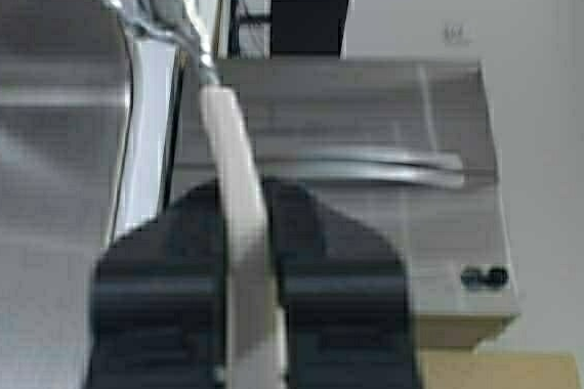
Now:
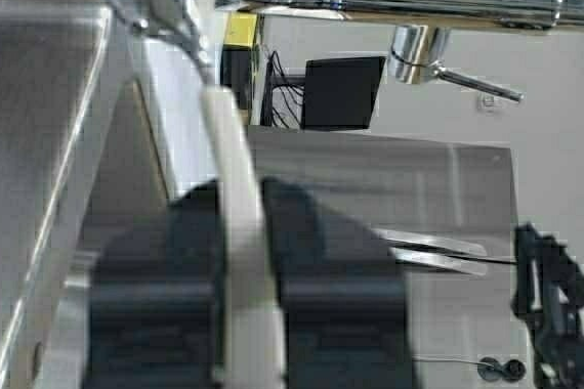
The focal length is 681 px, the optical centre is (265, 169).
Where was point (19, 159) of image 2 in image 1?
out of view
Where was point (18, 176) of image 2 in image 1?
out of view
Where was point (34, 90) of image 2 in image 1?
out of view
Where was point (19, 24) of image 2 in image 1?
out of view
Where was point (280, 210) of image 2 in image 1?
on the gripper
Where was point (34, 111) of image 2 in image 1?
out of view
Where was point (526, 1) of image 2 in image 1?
out of view
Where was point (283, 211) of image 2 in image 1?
on the gripper
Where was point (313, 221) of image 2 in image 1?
on the gripper
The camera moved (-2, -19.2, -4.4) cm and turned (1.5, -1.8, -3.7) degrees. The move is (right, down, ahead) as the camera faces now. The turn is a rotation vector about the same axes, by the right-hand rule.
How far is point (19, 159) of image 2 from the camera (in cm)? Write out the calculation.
In image 1: out of view, so can't triangulate
Estimated depth: about 37.2 cm
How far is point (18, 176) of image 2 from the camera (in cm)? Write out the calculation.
In image 1: out of view, so can't triangulate
Estimated depth: about 36.6 cm
